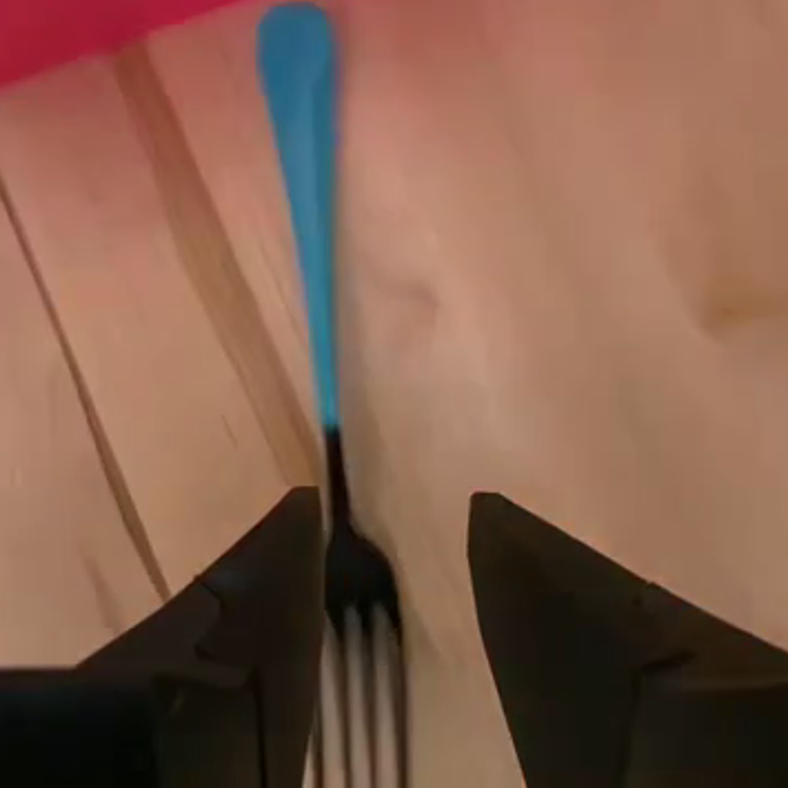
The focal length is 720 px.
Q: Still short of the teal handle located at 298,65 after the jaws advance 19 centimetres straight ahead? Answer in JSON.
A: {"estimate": false}
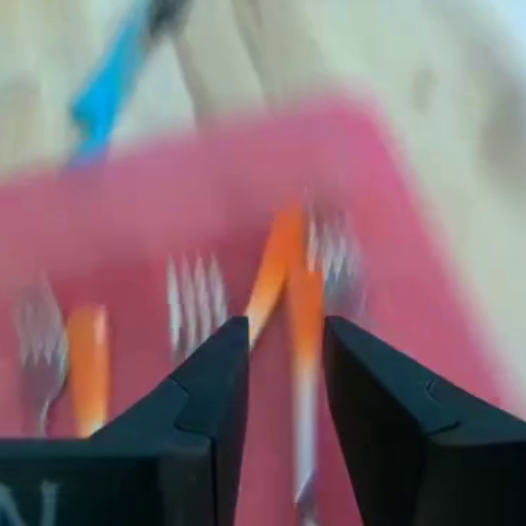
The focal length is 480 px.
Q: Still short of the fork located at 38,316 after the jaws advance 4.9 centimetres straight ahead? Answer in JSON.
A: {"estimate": true}
